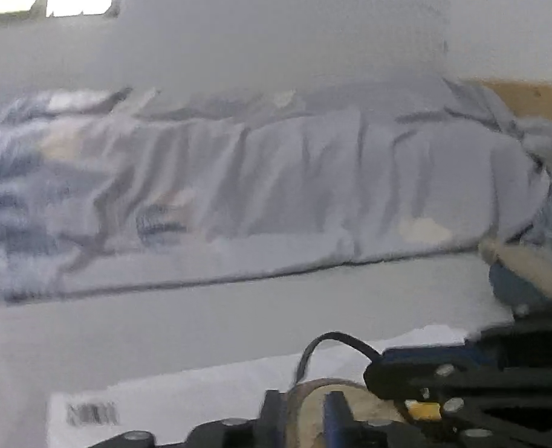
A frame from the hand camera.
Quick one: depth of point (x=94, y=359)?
35.7 centimeters
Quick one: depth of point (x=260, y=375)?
30.9 centimeters
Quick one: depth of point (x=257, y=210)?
78.1 centimeters
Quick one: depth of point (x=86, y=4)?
120.6 centimeters
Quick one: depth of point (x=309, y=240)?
71.0 centimeters
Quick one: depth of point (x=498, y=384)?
12.2 centimeters
